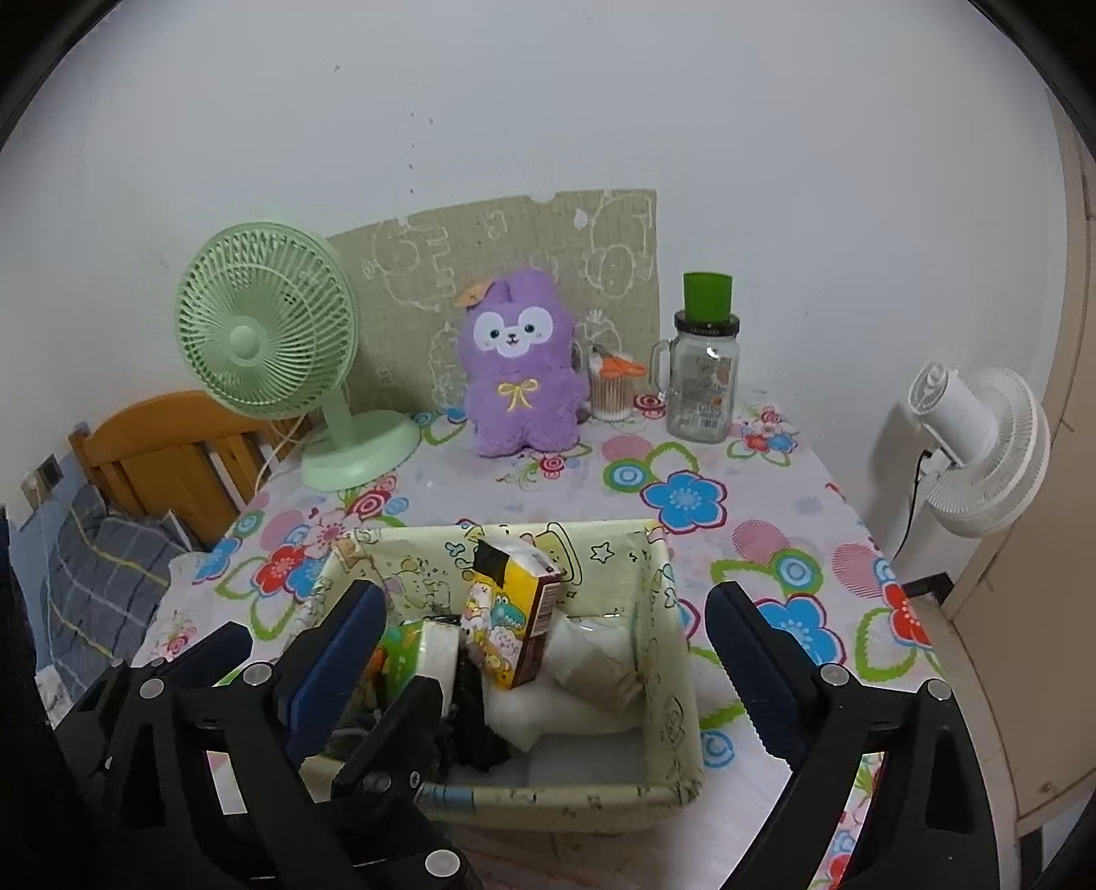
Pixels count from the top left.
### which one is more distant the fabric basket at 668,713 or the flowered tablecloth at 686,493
The flowered tablecloth.

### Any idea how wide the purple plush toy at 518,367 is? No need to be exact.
5 inches.

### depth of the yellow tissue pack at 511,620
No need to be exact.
8 inches.

